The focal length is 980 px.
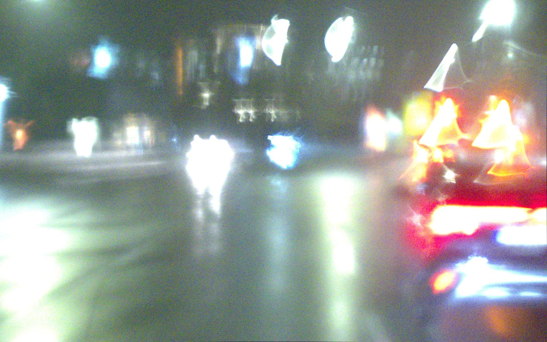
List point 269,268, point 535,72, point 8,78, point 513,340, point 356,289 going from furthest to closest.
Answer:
point 8,78
point 535,72
point 269,268
point 356,289
point 513,340

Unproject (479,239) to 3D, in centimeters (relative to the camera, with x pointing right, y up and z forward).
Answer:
(158, -54, 743)

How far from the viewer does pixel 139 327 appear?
8443mm

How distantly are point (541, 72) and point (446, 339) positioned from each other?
33770 millimetres

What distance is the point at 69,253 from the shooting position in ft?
47.5

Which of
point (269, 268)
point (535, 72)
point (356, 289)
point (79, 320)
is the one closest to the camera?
point (79, 320)

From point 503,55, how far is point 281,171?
550 inches

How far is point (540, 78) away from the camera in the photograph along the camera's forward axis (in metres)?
39.2

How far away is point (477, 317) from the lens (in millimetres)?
7329

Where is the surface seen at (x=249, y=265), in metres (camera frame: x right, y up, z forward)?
(-0.29, -1.30, 13.07)

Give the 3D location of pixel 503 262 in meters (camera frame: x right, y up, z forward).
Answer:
(1.76, -0.72, 7.41)

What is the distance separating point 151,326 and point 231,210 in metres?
48.0

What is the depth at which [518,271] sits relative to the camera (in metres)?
7.40

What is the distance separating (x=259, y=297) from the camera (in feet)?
34.4

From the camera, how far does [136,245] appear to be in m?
15.9

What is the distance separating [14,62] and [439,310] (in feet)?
134

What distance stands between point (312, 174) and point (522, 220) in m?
48.4

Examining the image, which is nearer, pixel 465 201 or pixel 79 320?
pixel 465 201

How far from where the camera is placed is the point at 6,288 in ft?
35.4

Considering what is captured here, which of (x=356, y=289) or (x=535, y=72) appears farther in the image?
(x=535, y=72)

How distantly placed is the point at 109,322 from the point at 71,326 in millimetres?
353

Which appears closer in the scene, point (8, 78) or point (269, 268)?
point (269, 268)

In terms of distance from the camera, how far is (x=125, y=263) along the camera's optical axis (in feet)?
44.4
